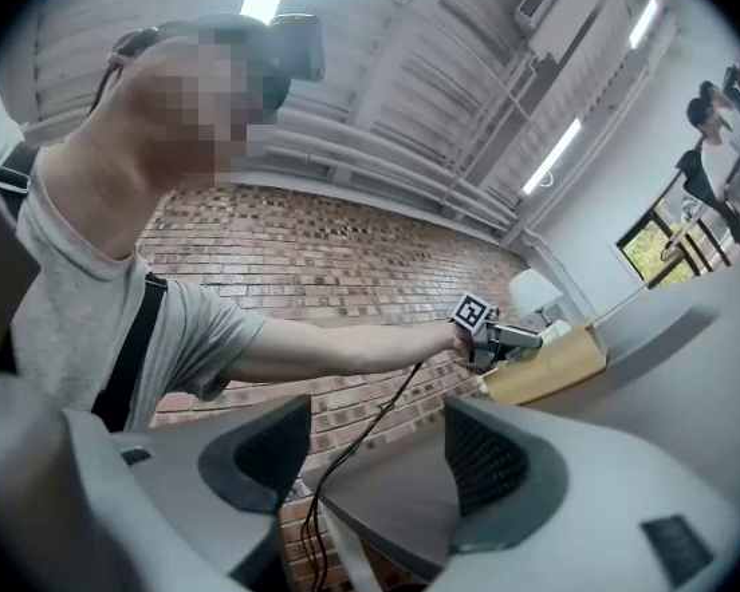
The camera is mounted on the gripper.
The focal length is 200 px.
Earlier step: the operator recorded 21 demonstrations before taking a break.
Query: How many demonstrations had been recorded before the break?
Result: 21 demonstrations had been recorded before the break.
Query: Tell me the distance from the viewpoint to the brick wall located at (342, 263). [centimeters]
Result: 103.0
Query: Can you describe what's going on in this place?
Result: A person in a light grey T-shirt, wearing a device on their head, reaches out with a hand-held gripper that has a black-and-white square marker on it. They are in an indoor space with a brick wall, exposed pipes overhead and tube lights. A lamp stands near the gripper, and other people are in the background at the right.
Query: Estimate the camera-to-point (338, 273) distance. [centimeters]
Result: 97.0
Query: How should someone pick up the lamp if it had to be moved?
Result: Hold it by its base or stem and keep it upright, without squeezing the shade.
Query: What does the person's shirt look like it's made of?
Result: It looks like a soft knitted fabric, perhaps cotton.
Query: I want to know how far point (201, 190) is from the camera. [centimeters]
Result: 98.0
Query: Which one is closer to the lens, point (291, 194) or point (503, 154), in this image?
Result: point (291, 194)
